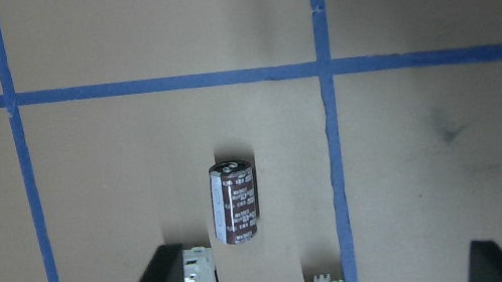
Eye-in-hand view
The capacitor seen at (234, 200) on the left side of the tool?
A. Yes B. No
A
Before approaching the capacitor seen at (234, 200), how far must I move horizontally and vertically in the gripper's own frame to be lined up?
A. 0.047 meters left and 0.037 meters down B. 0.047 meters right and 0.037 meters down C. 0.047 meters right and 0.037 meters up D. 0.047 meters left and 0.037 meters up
A
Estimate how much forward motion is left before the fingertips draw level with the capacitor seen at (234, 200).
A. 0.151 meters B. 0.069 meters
A
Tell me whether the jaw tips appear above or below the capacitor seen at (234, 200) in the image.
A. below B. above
A
